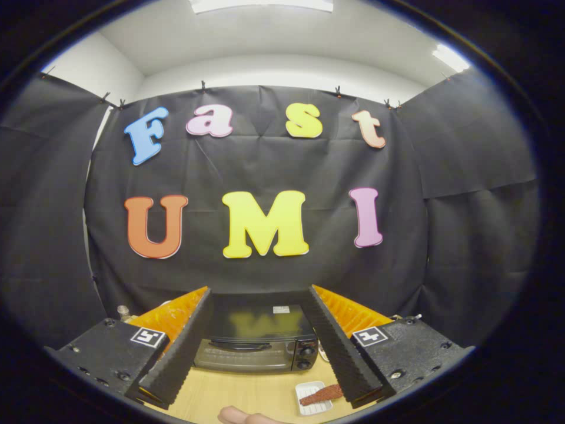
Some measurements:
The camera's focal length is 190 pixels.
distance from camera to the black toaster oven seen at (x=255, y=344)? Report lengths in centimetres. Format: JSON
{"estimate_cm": 31.8}

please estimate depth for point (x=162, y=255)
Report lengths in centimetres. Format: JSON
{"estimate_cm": 64.3}

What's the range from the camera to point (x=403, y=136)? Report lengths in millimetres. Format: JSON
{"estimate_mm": 985}

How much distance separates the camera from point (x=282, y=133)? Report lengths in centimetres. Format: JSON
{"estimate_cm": 84.9}

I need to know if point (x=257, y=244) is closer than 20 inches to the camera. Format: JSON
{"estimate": false}

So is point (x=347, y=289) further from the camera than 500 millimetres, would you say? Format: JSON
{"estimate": true}

